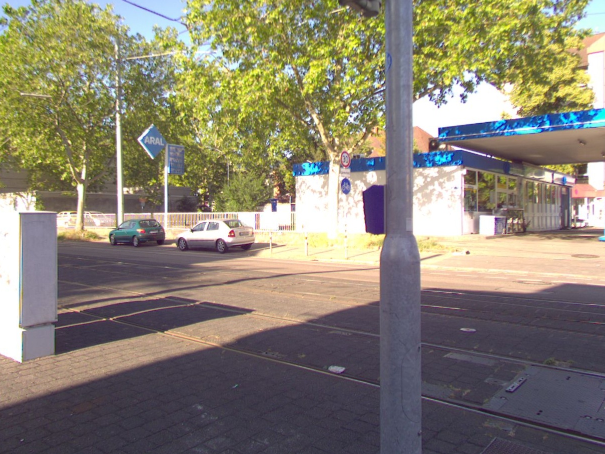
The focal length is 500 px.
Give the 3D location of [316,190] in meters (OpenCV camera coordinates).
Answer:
(0.72, -2.01, 28.17)

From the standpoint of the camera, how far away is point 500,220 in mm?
24572

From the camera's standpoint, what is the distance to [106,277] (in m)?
11.1

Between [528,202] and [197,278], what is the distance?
2719cm

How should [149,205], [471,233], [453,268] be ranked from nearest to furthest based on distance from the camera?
1. [453,268]
2. [471,233]
3. [149,205]

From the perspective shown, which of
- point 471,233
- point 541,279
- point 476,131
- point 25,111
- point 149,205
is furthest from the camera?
point 149,205

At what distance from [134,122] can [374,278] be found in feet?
79.9

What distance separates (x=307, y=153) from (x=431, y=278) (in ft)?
173

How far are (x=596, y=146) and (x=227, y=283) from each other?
78.2 feet

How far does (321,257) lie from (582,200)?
42884mm

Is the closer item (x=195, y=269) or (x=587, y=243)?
(x=195, y=269)

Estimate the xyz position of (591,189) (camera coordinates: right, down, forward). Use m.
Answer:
(27.78, -3.59, 50.26)

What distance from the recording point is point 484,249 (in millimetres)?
19192

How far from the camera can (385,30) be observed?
1.82m

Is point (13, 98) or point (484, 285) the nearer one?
point (484, 285)

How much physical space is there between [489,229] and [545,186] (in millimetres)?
14664

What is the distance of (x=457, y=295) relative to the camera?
8565 millimetres

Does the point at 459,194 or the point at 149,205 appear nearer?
the point at 459,194

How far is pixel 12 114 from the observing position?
2964 cm

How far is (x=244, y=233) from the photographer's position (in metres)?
21.2

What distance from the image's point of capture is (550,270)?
46.1ft

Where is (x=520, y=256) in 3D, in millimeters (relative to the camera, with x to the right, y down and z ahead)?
(7292, 957, 17458)

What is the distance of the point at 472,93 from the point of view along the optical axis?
1912cm
